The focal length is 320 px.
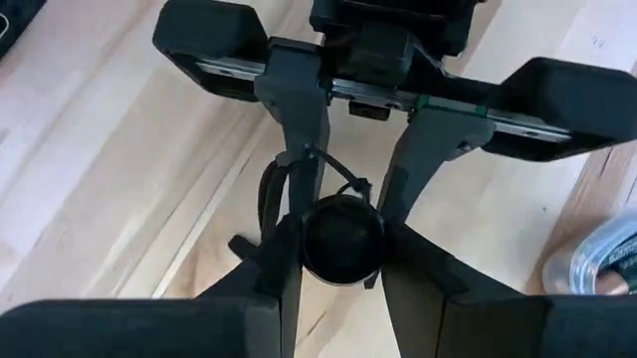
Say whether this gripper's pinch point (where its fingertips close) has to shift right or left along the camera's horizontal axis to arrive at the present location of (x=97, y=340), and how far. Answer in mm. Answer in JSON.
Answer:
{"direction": "left", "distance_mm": 36}

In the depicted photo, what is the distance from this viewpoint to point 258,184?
19.7cm

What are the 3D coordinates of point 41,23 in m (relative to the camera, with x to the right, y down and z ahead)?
(-0.191, -0.108, 0.222)

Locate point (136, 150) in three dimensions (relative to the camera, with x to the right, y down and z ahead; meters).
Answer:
(-0.114, -0.018, 0.204)

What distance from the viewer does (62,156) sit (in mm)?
205

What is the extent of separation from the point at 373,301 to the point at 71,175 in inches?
7.93

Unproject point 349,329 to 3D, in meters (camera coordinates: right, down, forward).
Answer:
(0.018, 0.084, 0.180)

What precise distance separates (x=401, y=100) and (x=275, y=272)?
94mm

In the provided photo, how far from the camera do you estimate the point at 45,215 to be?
199mm

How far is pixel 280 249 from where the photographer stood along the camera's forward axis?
0.261 feet

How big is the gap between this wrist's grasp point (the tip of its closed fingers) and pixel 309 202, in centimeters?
2.5

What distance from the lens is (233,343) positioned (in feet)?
0.12

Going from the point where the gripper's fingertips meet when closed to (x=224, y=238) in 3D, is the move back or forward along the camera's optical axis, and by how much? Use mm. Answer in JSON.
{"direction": "forward", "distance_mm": 83}

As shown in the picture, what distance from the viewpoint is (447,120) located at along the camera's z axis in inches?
4.54

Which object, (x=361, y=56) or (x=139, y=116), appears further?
(x=139, y=116)

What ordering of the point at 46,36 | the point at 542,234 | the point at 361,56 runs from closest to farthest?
the point at 361,56 < the point at 542,234 < the point at 46,36

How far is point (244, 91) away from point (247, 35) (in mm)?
44

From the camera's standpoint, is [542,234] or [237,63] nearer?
[237,63]

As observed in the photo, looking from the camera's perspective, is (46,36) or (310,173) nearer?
(310,173)

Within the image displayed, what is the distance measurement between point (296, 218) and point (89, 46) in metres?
0.21

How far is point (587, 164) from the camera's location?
0.19 meters

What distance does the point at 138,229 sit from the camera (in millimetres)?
195

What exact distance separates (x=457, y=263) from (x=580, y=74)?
83mm

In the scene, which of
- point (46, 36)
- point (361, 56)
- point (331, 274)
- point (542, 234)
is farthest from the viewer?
point (46, 36)

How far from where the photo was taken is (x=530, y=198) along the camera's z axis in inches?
7.40

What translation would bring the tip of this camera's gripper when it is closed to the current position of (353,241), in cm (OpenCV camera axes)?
(0.0, -0.1, -1.6)

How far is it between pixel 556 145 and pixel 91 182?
252 mm
